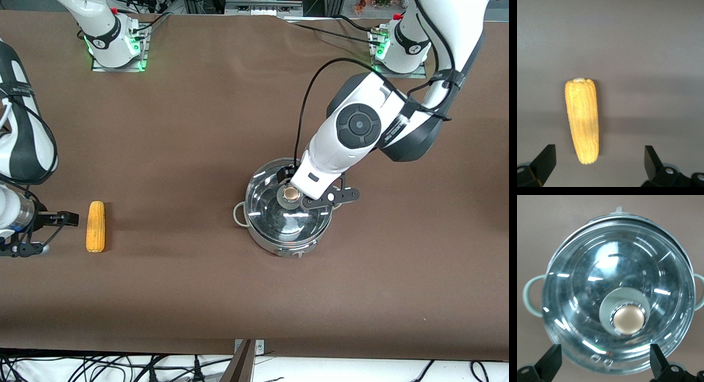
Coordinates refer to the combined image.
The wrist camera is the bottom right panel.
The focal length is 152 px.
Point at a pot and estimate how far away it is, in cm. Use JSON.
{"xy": [558, 265], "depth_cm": 22.3}
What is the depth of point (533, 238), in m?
0.328
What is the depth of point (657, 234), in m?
0.225
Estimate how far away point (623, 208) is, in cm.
33.2
